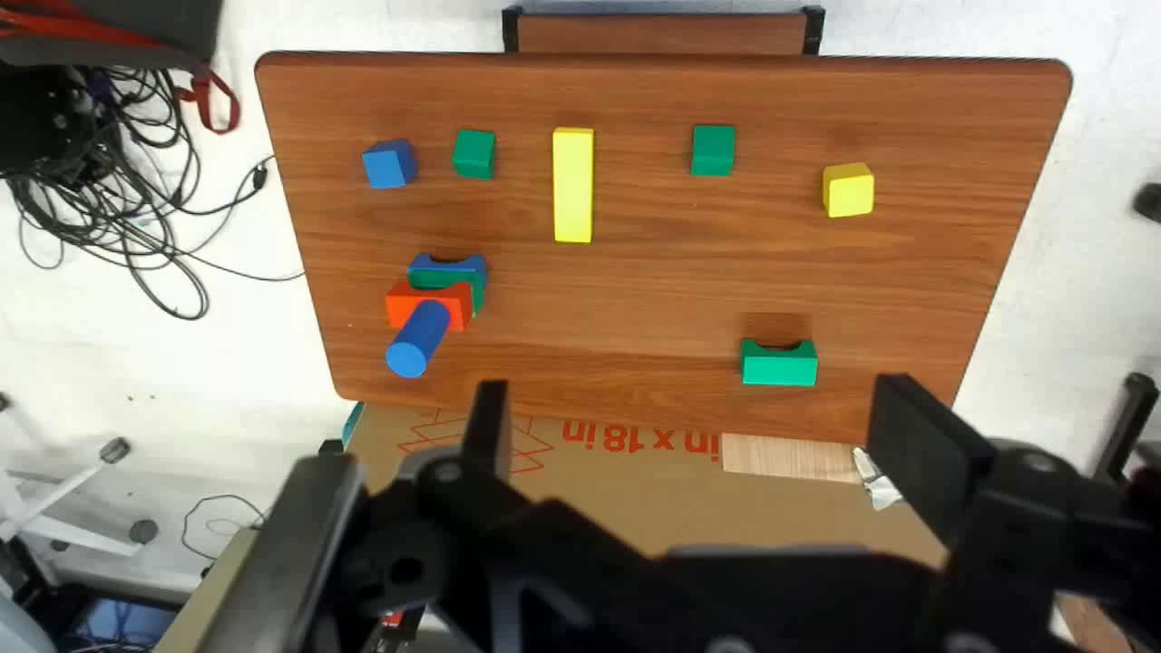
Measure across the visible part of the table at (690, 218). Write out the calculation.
Actual size ~ 58.8 cm
Edges: (284, 186), (1013, 245)
Apparent size = sqrt((1013 - 284)**2 + (245 - 186)**2) = 731 px
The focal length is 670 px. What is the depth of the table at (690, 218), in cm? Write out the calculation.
Distance = focal length * actual size / apparent size = 670 * 58.8 / 731 = 53.9 cm
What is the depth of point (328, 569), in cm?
9.0
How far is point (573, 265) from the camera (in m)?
0.570
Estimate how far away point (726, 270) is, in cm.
55.1
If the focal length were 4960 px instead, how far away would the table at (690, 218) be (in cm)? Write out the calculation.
Distance = focal length * actual size / apparent size = 4960 * 58.8 / 731 = 399.0 cm
